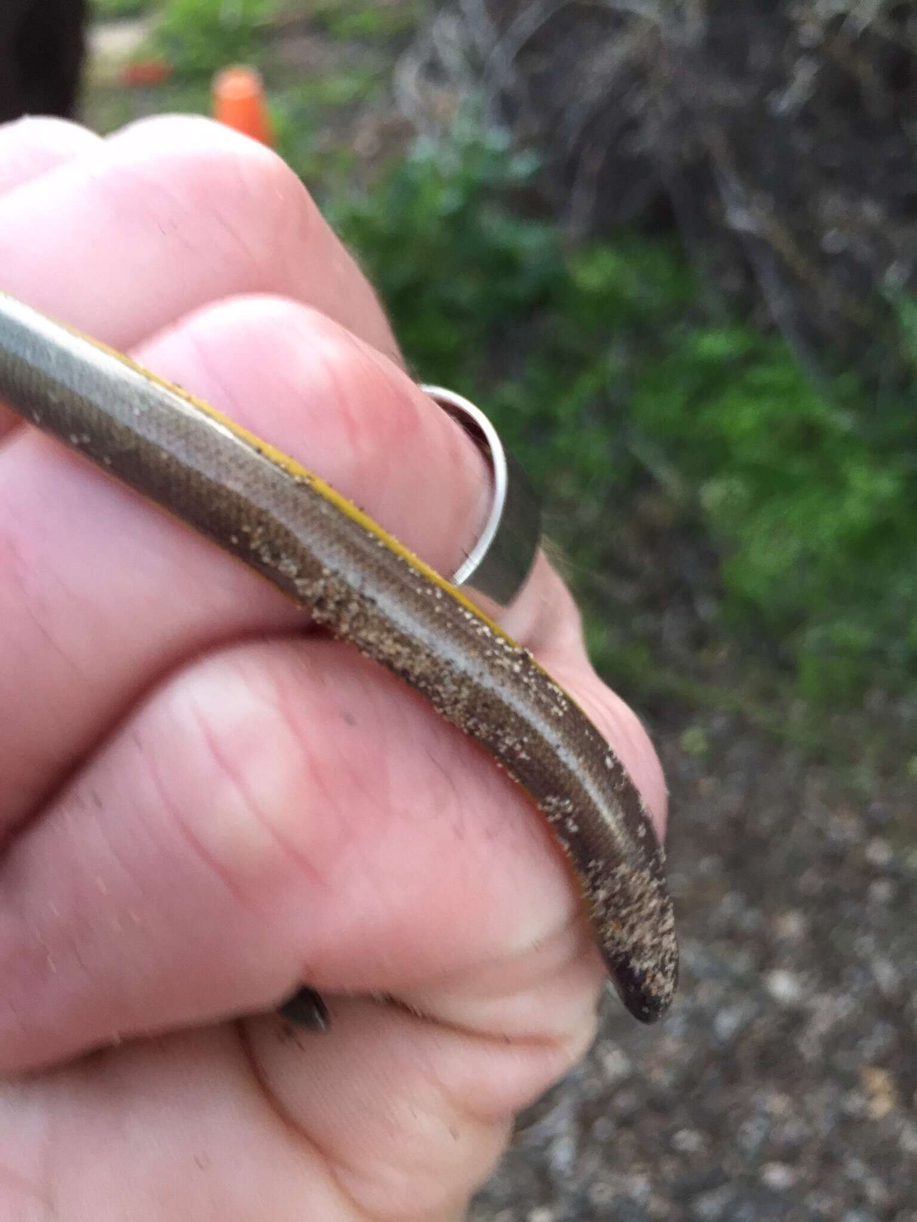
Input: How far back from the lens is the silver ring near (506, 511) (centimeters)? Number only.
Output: 12.9
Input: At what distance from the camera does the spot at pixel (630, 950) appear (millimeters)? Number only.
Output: 127
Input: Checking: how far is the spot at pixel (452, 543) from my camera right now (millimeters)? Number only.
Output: 125
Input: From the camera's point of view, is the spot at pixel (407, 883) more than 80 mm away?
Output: Yes
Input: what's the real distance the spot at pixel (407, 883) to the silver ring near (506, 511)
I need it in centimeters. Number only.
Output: 3.4
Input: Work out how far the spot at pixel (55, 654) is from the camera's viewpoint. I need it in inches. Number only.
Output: 4.2
